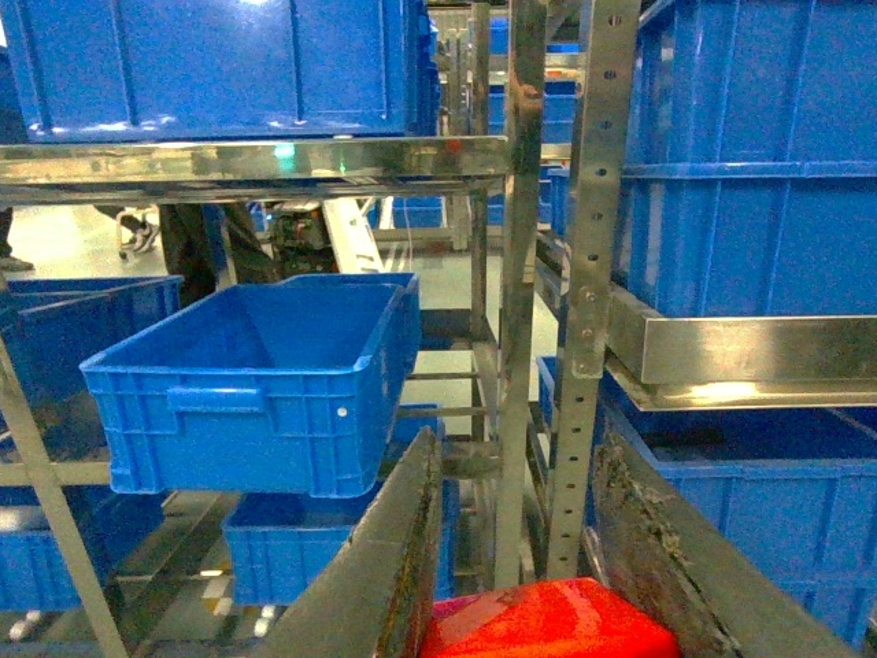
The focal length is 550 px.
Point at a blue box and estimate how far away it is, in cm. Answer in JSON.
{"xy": [737, 82], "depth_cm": 51.7}
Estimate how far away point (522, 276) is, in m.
0.649
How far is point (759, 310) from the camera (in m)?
0.572
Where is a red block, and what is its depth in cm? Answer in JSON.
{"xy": [565, 617], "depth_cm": 7.2}
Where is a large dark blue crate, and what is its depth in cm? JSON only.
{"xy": [784, 480], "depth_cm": 72.1}
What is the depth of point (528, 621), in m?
0.072
